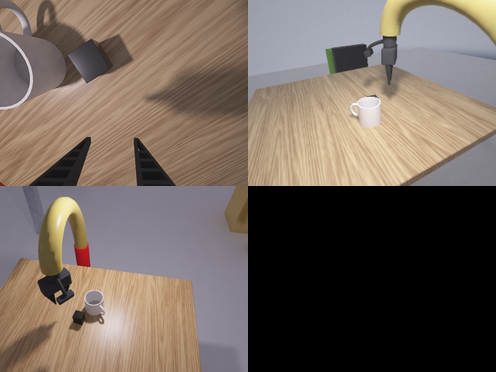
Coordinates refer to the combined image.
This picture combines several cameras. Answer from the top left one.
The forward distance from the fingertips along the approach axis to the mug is 4 centimetres.
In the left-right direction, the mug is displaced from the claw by 9 centimetres to the left.
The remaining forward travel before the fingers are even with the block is 6 centimetres.
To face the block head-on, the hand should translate 3 centimetres to the left and 8 centimetres up.
